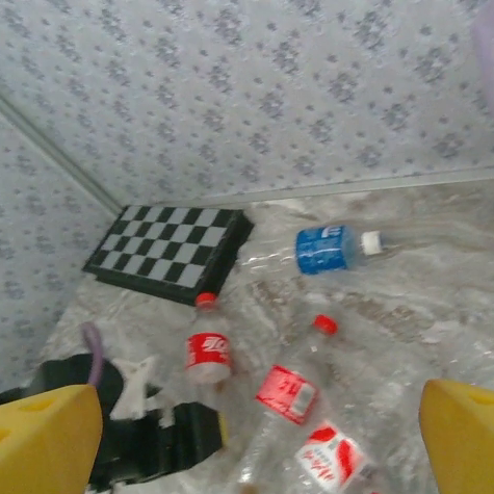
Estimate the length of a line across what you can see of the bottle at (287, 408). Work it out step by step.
Physical size ≈ 6.7 cm
Edge pixels: (256, 398), (309, 415)
Apparent size = √((309 − 256)² + (415 − 398)²) = 56 px
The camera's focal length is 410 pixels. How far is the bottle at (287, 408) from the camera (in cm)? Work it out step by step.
Distance = focal length × physical size ÷ apparent size = 410 × 6.7 ÷ 56 = 49.1 cm
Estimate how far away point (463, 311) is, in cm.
46.6
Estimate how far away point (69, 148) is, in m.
0.90
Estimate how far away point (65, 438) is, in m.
0.08
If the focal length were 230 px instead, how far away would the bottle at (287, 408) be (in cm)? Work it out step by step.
Distance = focal length × physical size ÷ apparent size = 230 × 6.7 ÷ 56 = 27.5 cm
